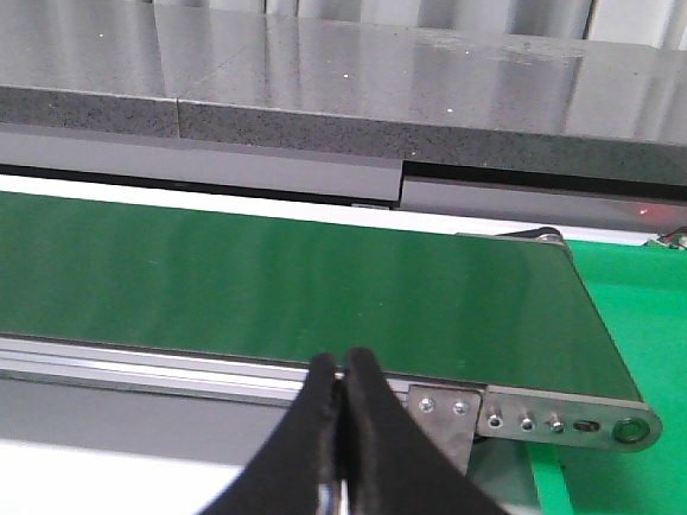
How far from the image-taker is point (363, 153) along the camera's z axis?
0.561m

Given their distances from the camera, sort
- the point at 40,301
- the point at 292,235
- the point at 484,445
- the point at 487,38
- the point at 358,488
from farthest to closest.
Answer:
the point at 487,38 > the point at 292,235 > the point at 484,445 > the point at 40,301 > the point at 358,488

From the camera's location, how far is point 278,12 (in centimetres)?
105.3

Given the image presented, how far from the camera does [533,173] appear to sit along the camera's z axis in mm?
586

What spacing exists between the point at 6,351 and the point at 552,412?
0.261m

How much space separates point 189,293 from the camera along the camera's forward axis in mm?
322

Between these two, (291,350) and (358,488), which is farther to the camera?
(291,350)

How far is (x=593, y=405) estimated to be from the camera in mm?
269

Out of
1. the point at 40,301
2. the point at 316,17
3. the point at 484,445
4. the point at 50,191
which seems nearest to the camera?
the point at 40,301

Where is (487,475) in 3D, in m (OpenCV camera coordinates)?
(0.077, 0.116, 0.319)

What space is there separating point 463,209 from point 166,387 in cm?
39.1

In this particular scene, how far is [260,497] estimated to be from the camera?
0.069 metres

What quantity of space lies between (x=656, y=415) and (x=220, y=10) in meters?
0.985

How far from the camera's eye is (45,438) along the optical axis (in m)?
0.319

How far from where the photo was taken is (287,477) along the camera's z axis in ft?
0.240

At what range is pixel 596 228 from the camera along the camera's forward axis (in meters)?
0.595

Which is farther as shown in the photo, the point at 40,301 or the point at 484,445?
the point at 484,445

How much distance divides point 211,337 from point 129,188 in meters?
0.355

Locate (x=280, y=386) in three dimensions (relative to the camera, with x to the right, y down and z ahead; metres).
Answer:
(-0.030, 0.062, 0.283)

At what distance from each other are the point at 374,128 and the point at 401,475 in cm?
49.8

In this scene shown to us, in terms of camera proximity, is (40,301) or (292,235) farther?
(292,235)

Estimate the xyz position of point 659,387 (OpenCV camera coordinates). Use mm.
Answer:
(204, 84, 386)

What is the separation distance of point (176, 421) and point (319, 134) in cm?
31.3
